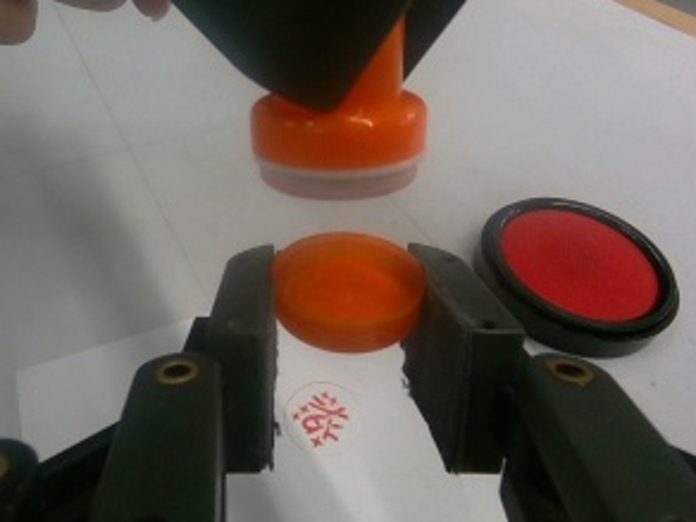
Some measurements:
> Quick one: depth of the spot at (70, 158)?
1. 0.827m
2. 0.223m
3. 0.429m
2.
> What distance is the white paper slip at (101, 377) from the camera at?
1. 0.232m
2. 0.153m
2.
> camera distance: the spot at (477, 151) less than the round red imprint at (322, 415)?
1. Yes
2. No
2.
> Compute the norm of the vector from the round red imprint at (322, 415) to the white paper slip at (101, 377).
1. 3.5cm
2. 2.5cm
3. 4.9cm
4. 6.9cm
4.
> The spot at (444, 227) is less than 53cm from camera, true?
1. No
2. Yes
2.
